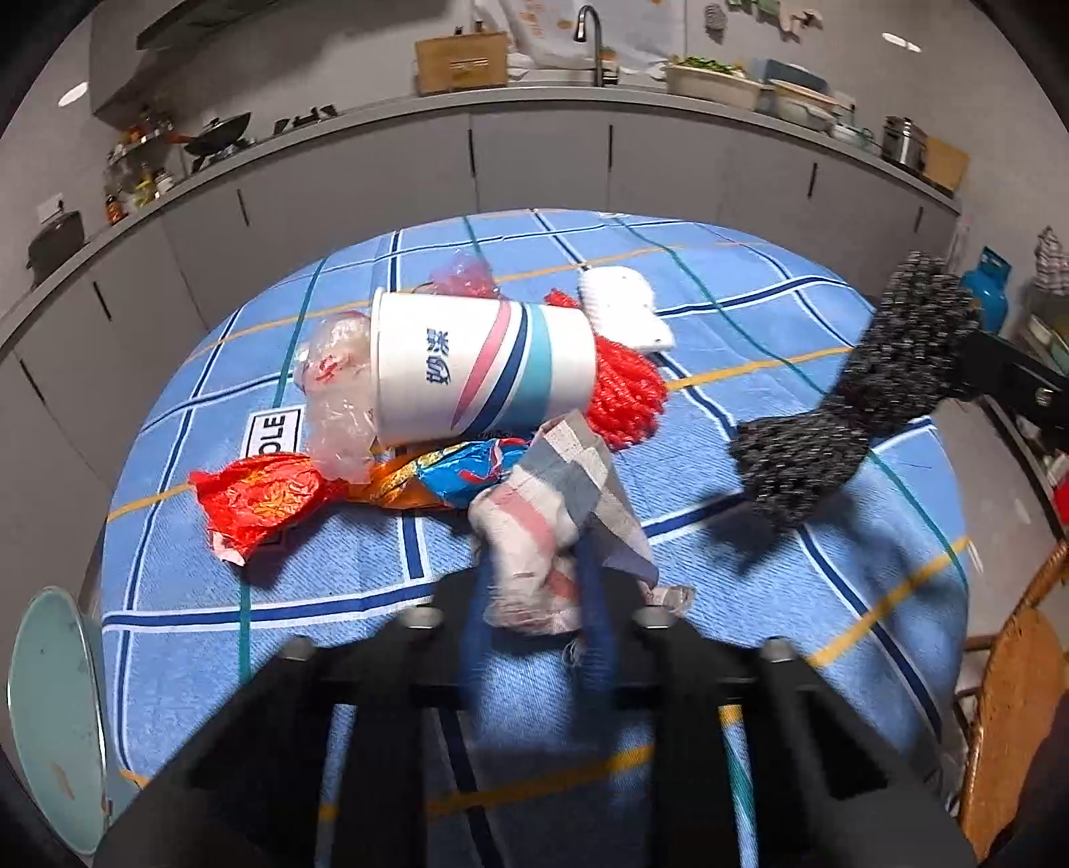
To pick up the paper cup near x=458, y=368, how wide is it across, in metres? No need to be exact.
0.05

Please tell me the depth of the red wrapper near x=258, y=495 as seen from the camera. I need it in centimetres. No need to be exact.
14

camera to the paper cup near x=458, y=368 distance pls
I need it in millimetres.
145

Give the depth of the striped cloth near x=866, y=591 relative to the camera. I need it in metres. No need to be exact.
0.12

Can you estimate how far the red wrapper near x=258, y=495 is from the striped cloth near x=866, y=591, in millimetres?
255

